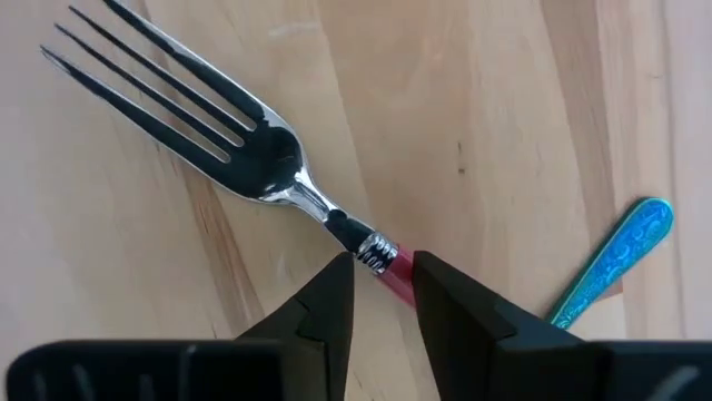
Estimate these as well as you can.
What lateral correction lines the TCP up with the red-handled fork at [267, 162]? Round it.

From here, 0.04 m left.

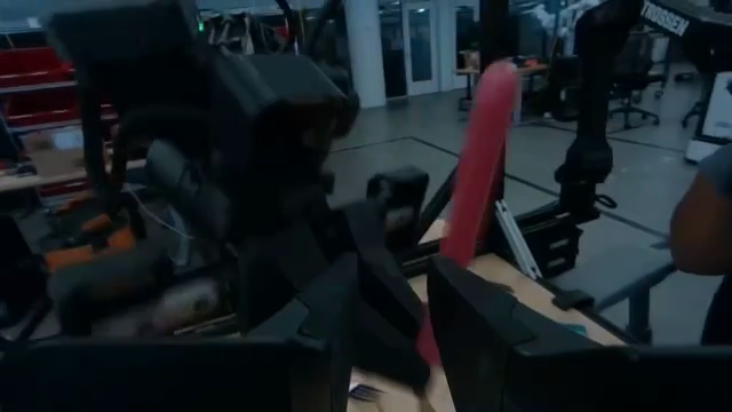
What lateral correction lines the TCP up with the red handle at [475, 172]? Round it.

From here, 0.02 m right.

